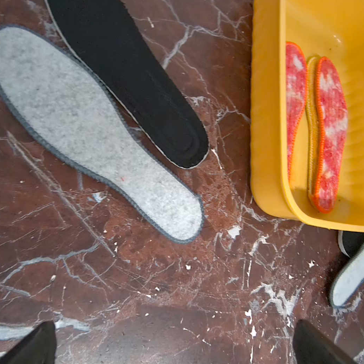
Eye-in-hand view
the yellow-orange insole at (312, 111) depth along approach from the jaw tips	0.327 metres
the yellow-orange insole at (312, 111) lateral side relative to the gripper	right
